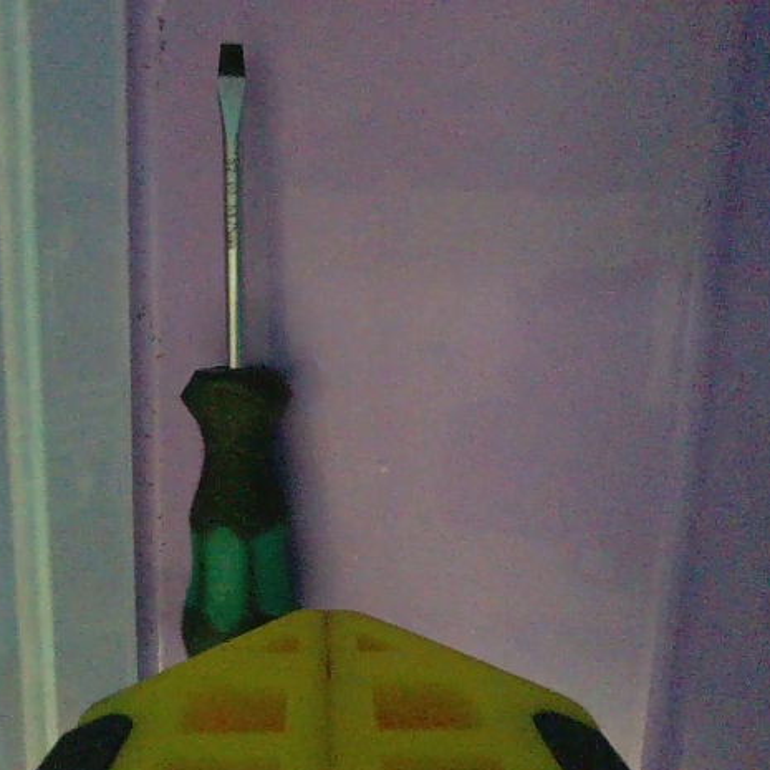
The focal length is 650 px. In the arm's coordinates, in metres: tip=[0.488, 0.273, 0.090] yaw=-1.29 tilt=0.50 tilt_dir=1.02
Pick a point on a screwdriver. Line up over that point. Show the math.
Screwdriver: at (239, 401)
Spot straight below the gripper: (431, 513)
Gap right in the image: about -0.040 m
Gap up in the image: about 0.030 m
Image right, in the arm's axes = (cos(yaw), sin(yaw)) = (cos(-1.29), sin(-1.29)) = (0.277, -0.961)
Image up, in the arm's axes = (-sin(yaw), cos(yaw)) = (0.961, 0.277)
Move = gap right * image right + gap up * image up = -0.040 * (0.277, -0.961) + 0.030 * (0.961, 0.277) = (0.018, 0.047) m
Goal = tip + move = (0.488, 0.273) + (0.018, 0.047) = (0.506, 0.320) m
Length of the move = sqrt(0.018^2 + 0.047^2) = 0.050 m
Lined up before the move (within 0.02 m)? 0.050 >= 0.02, so no
